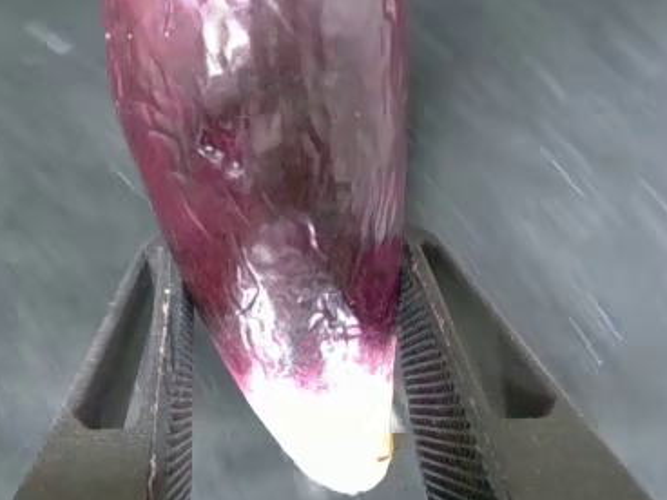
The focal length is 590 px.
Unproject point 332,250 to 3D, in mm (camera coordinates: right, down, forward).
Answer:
(0, 0, 100)

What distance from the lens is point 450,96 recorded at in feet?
0.53

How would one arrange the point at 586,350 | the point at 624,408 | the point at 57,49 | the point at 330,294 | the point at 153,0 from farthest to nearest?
the point at 624,408 → the point at 586,350 → the point at 57,49 → the point at 330,294 → the point at 153,0

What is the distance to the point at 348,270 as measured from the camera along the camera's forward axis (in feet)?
0.34

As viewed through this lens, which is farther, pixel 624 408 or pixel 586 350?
pixel 624 408

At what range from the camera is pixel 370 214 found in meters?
0.10

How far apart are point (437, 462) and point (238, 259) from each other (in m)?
0.05

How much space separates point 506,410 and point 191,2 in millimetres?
72

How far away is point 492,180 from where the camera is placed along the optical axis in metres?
0.18

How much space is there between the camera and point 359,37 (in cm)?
8.6

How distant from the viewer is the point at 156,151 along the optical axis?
0.298 feet

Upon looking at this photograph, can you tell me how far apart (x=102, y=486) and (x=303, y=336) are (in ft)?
0.15

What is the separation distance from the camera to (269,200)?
93 millimetres

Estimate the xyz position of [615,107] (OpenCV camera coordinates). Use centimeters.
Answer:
(7.7, -3.9, 17.6)

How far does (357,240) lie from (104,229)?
0.08 m

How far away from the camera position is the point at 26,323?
0.16 m

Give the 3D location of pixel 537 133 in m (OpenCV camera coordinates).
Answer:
(0.055, -0.032, 0.174)

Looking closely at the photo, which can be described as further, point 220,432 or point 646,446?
point 646,446

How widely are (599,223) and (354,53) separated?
138 millimetres

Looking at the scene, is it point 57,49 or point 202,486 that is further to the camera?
point 202,486

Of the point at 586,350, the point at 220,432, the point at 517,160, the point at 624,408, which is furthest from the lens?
the point at 624,408

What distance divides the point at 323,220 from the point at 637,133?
126mm

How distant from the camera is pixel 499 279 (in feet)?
0.65
